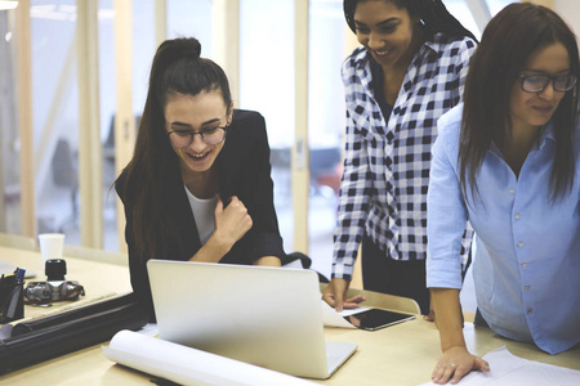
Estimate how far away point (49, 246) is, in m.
2.31
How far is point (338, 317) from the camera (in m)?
1.53
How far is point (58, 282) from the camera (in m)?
1.85
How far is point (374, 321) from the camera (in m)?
1.63
